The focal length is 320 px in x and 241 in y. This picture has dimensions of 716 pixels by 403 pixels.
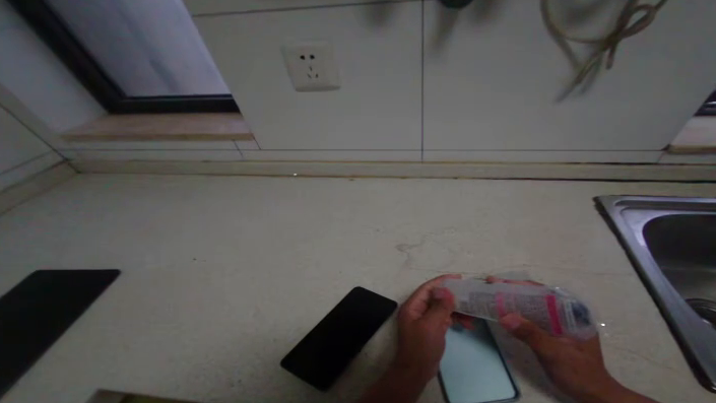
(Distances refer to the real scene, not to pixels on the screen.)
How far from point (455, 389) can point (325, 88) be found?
640mm

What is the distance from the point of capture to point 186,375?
372 mm

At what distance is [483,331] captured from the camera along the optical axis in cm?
35.0

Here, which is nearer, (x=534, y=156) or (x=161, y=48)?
(x=534, y=156)

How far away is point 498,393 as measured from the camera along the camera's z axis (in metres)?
0.290

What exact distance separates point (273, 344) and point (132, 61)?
1.030m

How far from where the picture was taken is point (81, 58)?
91.1 cm

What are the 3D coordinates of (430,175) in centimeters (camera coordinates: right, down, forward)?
(16.3, -7.4, 69.7)

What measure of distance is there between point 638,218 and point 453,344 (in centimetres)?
46.7

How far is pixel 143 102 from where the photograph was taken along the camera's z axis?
96.8 cm

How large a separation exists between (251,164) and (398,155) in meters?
0.350

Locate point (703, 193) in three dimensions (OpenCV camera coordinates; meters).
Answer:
(0.678, -0.024, 0.564)

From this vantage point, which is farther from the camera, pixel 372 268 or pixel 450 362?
pixel 372 268

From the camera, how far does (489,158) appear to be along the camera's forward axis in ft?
2.094

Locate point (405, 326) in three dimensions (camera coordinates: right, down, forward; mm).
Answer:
(49, 170, 301)

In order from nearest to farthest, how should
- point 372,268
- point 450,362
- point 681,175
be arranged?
point 450,362, point 372,268, point 681,175

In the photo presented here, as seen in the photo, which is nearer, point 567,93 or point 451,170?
point 567,93

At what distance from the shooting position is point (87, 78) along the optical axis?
926mm

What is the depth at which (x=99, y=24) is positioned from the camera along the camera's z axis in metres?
0.916

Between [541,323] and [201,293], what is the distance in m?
0.470

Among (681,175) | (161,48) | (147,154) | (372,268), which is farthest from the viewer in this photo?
(161,48)

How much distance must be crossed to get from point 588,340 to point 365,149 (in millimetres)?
579

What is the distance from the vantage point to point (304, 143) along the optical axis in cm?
71.5
